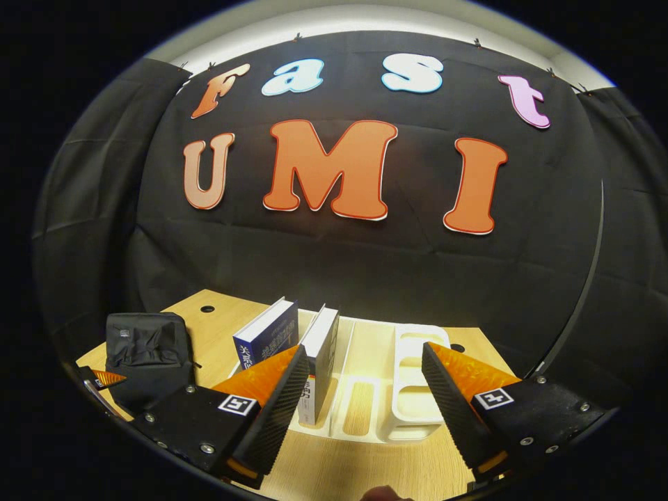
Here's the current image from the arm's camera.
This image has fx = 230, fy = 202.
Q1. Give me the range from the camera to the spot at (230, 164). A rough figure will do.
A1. 0.61 m.

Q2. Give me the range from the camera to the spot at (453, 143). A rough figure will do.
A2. 0.43 m.

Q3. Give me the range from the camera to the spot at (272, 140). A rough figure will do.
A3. 0.56 m.

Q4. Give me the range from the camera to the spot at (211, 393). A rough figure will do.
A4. 0.07 m.

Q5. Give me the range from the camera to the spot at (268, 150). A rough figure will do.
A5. 0.57 m.

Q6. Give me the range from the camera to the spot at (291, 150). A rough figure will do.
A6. 0.55 m.

